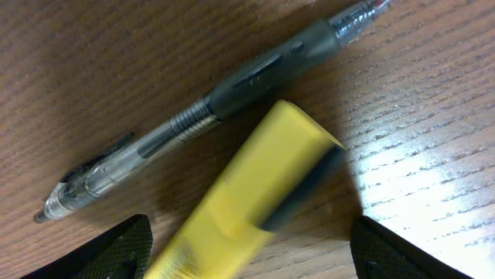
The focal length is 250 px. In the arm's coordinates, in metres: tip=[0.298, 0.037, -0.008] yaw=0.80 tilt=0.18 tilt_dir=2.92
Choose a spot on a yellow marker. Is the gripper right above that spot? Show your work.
Yellow marker: at (291, 152)
Going straight down, the gripper lands at: (247, 228)
Error right in the picture ~ 0.014 m
Error up in the picture ~ 0.036 m
Picture right, in the arm's axes = (cos(yaw), sin(yaw)) = (cos(0.80), sin(0.80)) = (0.697, 0.717)
Picture up, in the arm's axes = (-sin(yaw), cos(yaw)) = (-0.717, 0.697)
Move = error right * picture right + error up * picture up = 0.014 * (0.697, 0.717) + 0.036 * (-0.717, 0.697) = (-0.016, 0.035) m
Target = tip + move = (0.298, 0.037) + (-0.016, 0.035) = (0.282, 0.072) m
Length of the move = sqrt((-0.016)**2 + 0.035**2) = 0.038 m
Lined up (within 0.02 m)? 0.038 >= 0.02, so no
